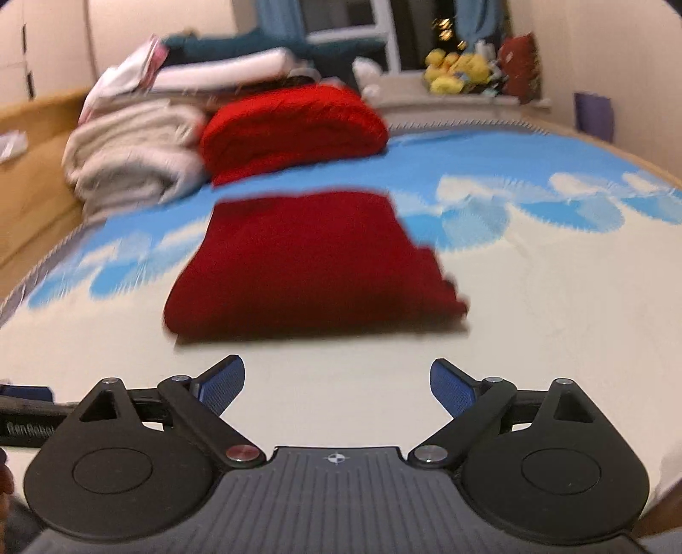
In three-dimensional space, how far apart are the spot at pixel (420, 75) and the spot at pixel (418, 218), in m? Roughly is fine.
around 1.93 metres
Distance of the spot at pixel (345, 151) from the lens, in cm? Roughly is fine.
around 93 centimetres
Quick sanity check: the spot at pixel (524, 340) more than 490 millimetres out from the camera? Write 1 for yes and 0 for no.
0
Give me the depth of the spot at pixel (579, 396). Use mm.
around 69 millimetres
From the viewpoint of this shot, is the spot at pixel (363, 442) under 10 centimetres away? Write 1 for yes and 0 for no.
0
